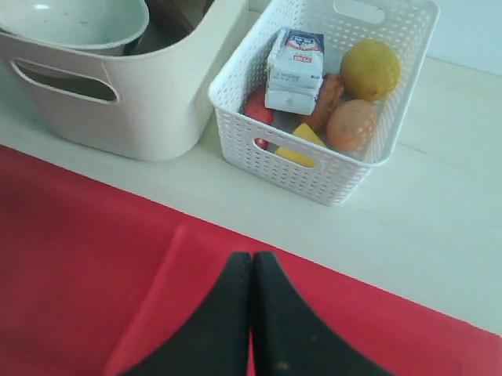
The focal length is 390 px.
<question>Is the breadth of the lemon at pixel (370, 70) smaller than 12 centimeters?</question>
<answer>yes</answer>
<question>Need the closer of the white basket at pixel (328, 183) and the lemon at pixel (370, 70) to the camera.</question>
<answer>the white basket</answer>
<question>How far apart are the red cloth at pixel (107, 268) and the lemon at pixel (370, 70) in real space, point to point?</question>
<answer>around 30 centimeters</answer>
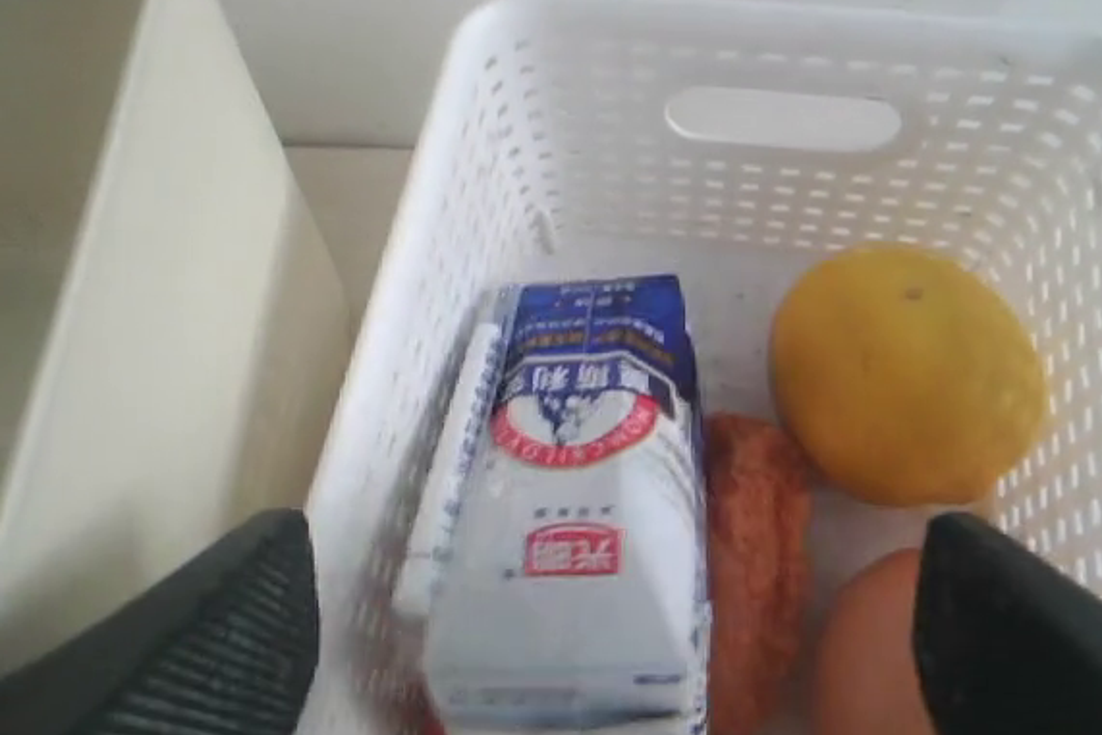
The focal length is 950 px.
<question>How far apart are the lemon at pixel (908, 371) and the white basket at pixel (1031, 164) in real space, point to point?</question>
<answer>around 6 centimeters</answer>
